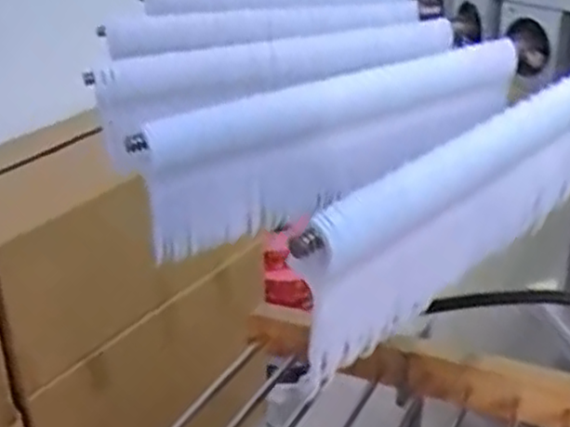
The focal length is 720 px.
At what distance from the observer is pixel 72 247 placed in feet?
3.839

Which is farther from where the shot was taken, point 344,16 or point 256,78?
point 344,16

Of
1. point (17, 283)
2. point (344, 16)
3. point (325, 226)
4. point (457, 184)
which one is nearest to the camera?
point (325, 226)

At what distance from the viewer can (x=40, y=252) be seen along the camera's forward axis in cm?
112.1

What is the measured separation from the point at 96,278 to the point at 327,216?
109.1 centimetres

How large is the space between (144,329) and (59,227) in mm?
335

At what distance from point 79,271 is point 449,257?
1.015m

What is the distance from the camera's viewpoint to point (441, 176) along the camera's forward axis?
0.258 m

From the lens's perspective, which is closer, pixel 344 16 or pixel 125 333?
pixel 344 16

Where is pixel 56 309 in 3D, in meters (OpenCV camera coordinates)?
(-0.386, 0.162, 1.219)

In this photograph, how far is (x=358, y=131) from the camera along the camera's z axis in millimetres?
344

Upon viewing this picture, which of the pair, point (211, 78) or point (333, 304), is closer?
point (333, 304)

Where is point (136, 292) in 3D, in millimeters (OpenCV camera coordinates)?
(-274, 146, 1330)

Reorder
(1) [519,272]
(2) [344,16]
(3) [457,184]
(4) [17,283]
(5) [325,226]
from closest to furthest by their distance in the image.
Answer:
(5) [325,226]
(3) [457,184]
(2) [344,16]
(1) [519,272]
(4) [17,283]

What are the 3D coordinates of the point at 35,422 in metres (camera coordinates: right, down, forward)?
(-0.435, 0.366, 1.263)

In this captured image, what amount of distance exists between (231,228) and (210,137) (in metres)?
0.050

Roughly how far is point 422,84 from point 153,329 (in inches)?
43.78

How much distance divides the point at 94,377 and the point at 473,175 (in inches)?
47.63

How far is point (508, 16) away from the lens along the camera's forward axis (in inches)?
15.62

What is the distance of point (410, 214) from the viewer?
24.7 cm

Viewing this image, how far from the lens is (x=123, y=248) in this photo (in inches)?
49.56

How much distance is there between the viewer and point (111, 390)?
1.372 meters

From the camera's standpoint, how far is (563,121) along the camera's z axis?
31.4cm
